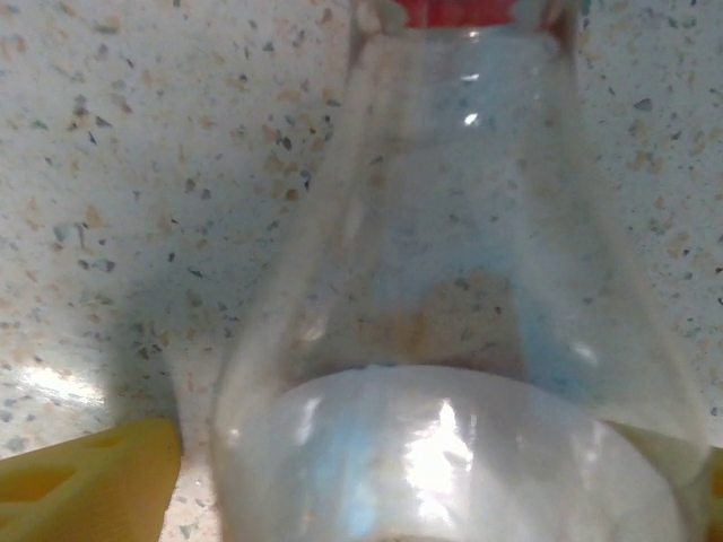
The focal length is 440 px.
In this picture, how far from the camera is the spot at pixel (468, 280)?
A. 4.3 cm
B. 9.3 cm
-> B
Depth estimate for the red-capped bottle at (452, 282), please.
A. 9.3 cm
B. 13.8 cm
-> A
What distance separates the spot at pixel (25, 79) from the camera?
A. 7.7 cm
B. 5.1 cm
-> A
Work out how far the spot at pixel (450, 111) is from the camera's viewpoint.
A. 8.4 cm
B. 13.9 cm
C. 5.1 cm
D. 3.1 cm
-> A
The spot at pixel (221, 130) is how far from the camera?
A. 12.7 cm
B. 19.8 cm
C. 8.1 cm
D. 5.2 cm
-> C
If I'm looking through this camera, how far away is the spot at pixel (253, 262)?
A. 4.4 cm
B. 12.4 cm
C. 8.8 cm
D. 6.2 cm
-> C
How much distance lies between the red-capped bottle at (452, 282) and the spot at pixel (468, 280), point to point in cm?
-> 0.3 cm
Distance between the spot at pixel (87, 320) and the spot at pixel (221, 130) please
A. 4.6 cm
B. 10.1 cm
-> A
